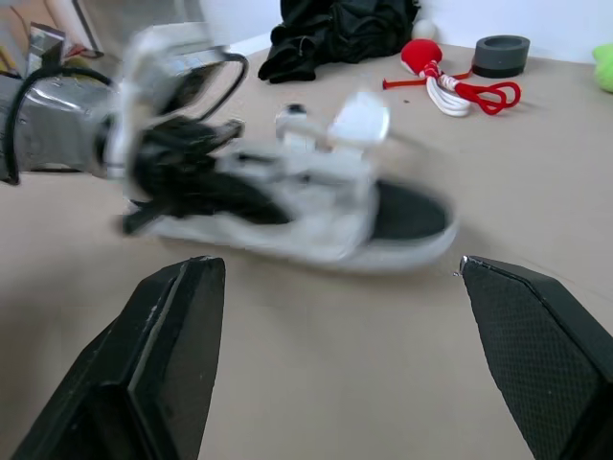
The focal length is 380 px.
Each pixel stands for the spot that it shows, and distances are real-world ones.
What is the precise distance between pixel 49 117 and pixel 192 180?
0.353 feet

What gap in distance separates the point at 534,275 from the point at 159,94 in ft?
0.703

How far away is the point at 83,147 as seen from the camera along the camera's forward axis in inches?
10.24

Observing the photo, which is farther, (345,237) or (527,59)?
(527,59)

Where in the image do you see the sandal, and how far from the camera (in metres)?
[317, 205], 0.247 metres

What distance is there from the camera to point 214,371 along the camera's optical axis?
84mm

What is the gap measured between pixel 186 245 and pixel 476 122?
32.9cm

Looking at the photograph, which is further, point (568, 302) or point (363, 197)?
point (363, 197)

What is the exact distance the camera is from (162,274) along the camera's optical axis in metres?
0.077

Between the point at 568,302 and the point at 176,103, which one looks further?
the point at 176,103

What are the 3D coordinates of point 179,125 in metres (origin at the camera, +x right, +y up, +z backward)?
(-0.081, 0.067, -0.244)

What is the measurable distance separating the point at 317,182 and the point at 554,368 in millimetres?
199

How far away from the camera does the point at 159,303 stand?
68mm

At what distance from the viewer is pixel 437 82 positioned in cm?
49.8

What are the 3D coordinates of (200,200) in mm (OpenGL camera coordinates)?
(-70, 19, -254)

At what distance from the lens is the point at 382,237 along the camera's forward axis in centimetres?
23.5

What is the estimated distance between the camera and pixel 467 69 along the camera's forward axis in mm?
549

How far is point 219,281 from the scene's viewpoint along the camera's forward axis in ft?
0.306
